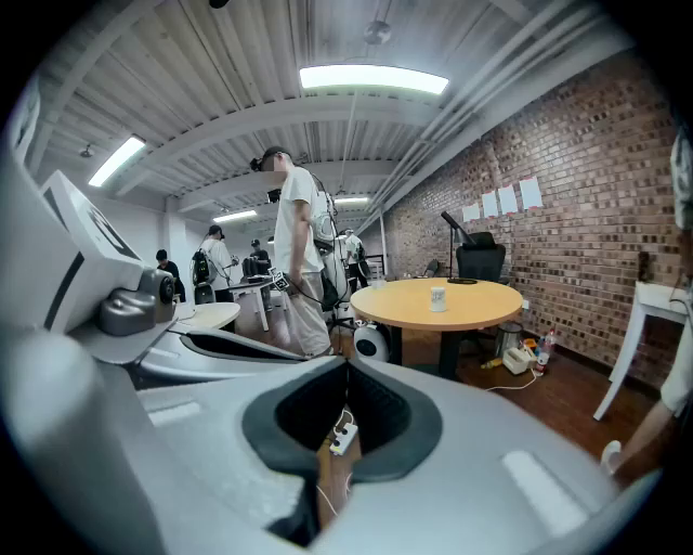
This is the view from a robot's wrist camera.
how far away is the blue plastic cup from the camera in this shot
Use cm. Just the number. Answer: not in frame
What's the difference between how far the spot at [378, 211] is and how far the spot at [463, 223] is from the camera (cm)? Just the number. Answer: 326
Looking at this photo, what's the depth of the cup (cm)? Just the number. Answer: 62
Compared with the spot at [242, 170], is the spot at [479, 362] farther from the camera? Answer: nope
